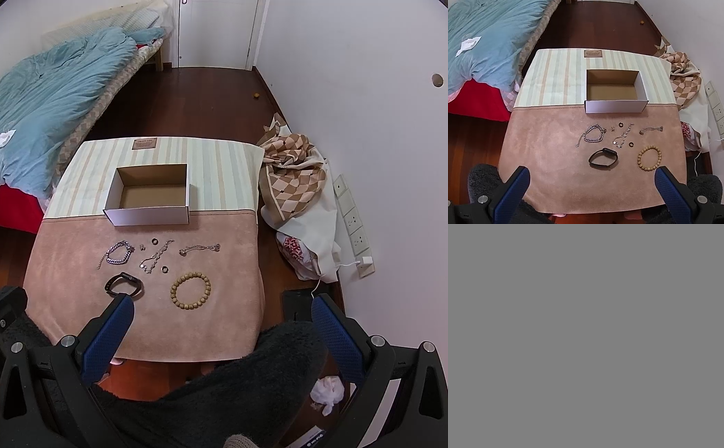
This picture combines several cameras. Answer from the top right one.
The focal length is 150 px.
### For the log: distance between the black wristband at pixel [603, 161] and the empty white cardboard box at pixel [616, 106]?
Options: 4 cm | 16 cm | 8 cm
16 cm

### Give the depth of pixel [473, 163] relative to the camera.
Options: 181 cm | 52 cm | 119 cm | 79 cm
79 cm

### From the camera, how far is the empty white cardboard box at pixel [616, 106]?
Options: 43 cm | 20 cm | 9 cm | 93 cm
43 cm

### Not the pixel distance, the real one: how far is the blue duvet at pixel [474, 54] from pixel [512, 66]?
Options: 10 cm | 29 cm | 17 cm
17 cm

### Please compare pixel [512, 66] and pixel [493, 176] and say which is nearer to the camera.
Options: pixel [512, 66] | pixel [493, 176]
pixel [493, 176]

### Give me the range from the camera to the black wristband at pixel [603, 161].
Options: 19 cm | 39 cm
39 cm

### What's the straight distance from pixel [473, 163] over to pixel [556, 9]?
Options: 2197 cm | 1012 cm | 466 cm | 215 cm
215 cm

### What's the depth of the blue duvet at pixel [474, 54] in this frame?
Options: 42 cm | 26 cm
42 cm

